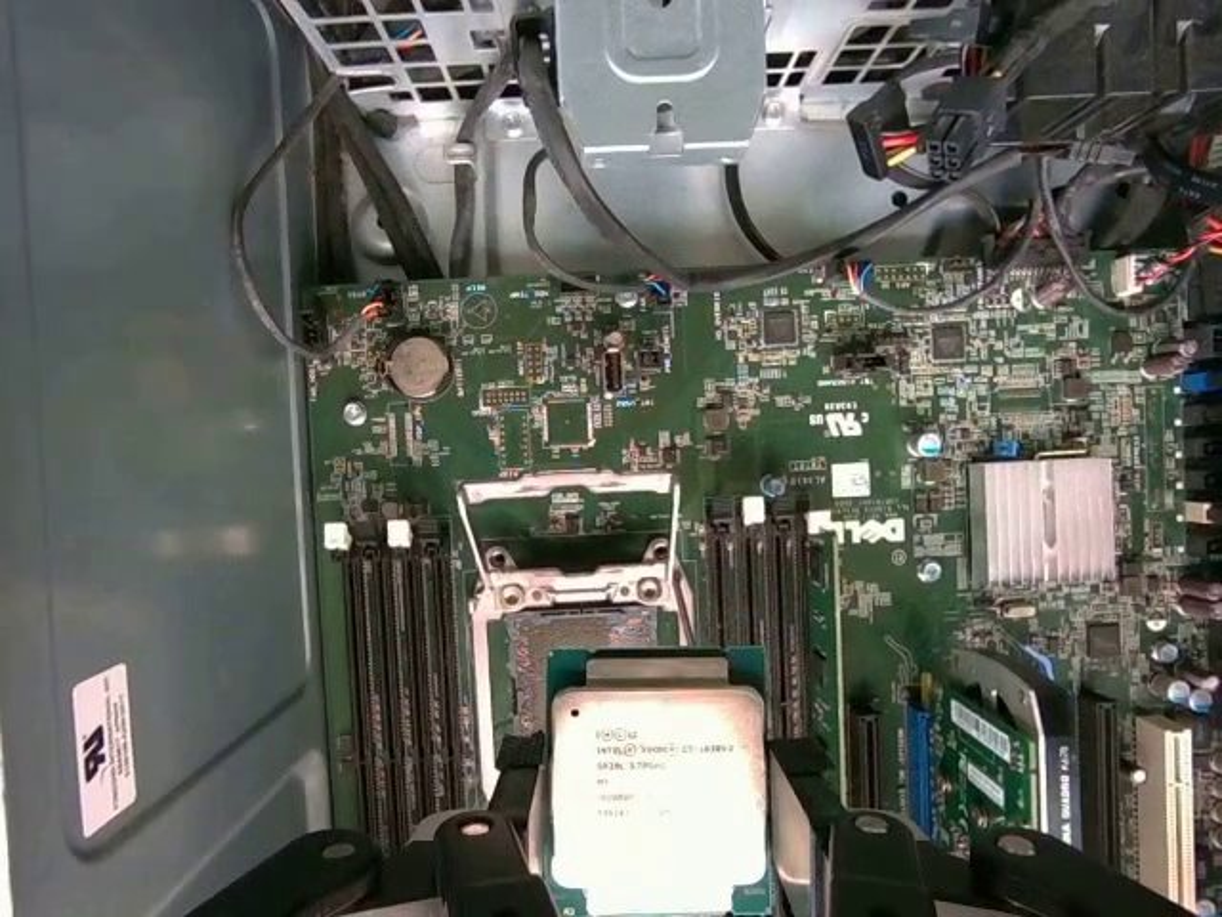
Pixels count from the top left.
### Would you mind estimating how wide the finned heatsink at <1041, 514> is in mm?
46 millimeters.

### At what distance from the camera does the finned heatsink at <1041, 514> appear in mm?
249 millimeters.

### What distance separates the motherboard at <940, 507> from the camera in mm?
259 millimeters.

